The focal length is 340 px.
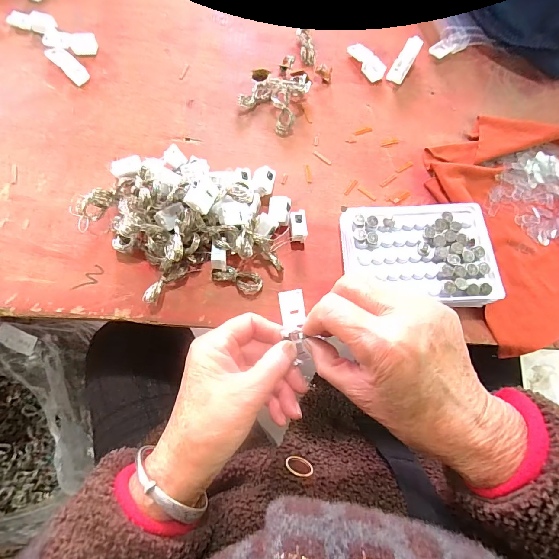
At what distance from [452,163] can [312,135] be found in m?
0.153

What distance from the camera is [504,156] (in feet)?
1.205

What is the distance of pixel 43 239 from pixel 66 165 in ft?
0.271

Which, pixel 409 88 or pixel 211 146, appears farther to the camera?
pixel 409 88

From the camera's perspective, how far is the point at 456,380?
19.8 centimetres

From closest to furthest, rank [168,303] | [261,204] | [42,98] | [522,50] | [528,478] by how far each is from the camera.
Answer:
1. [528,478]
2. [168,303]
3. [261,204]
4. [42,98]
5. [522,50]

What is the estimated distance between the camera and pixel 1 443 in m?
0.607

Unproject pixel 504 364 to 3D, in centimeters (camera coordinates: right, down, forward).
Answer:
(27.2, 10.3, 40.5)

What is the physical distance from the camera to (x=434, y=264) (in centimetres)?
30.2

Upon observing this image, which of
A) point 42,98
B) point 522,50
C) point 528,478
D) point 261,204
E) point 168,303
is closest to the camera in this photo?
point 528,478

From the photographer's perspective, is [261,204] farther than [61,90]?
No

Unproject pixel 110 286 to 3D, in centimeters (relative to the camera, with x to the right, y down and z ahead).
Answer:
(-15.6, 0.6, 30.8)

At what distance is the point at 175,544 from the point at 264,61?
470mm

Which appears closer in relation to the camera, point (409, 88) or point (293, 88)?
point (293, 88)

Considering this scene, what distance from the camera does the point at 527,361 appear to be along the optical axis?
1.970 feet

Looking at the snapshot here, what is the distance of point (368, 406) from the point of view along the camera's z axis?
0.211 m

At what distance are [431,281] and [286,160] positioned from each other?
191 mm

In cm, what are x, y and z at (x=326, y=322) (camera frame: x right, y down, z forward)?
(2.8, 2.6, 20.3)

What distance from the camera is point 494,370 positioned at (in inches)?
16.17

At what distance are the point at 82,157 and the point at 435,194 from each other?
1.219 ft

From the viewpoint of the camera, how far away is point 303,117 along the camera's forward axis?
1.243ft

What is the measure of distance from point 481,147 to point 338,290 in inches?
11.08

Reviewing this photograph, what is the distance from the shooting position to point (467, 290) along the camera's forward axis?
0.963 ft
